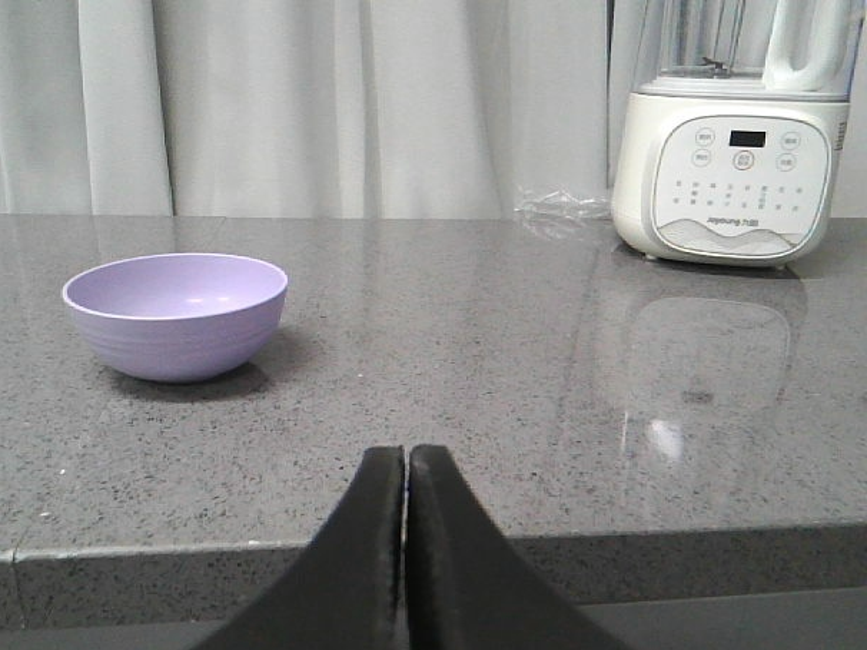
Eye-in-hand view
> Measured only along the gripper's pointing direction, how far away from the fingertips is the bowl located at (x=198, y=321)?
26.5 cm
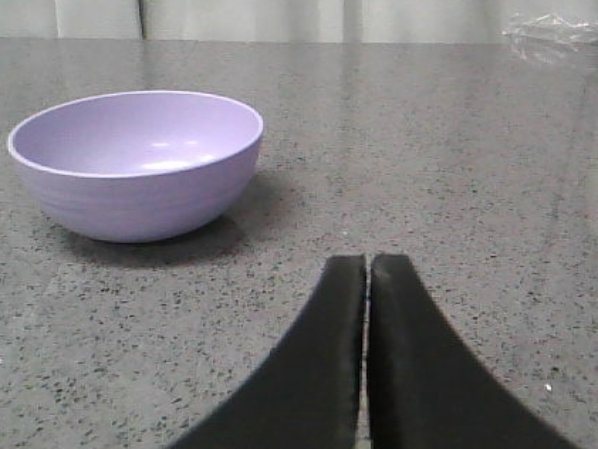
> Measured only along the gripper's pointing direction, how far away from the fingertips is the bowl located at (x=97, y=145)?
29.9 cm
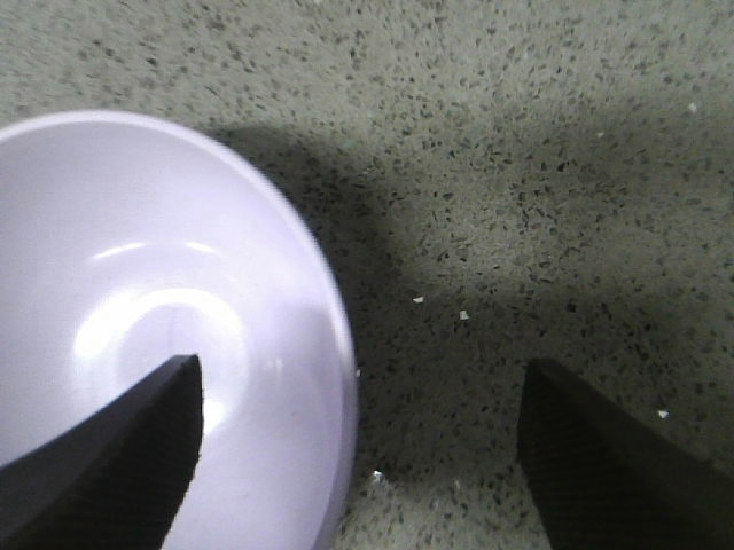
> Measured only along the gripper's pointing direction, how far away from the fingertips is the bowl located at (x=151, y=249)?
6.2 cm
